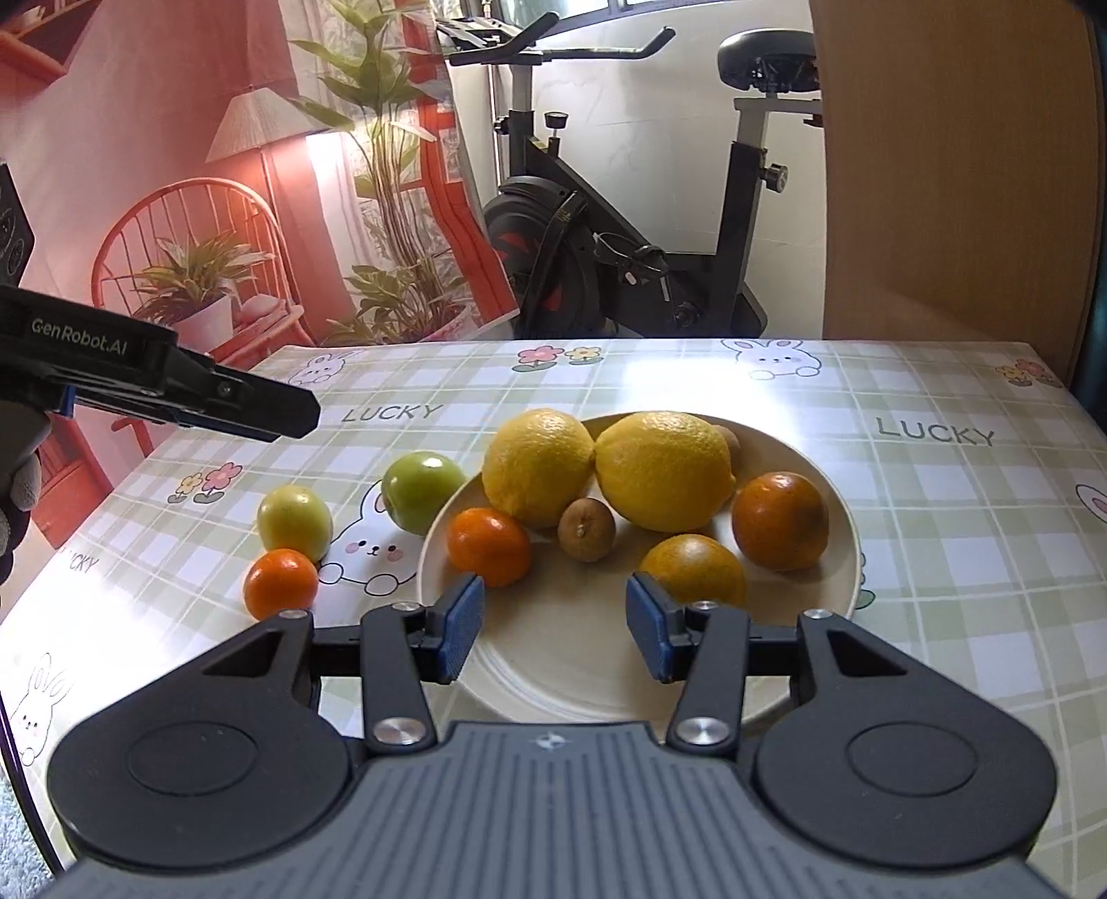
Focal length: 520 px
If a push sent the small brown fruit at (587, 530) sliding toward the small orange at (281, 583), which direction would it head from the camera's viewpoint, right or left? left
Would shifting the small brown fruit at (587, 530) to the left, in the camera's view, reduce its clearance from the small orange at (281, 583)? yes
Which half of the photo could be discarded by mistake without losing the yellow-green fruit at (295, 521), right or left? right
Which side edge of the frame is the yellow-green fruit at (295, 521) closest to: left or right? left
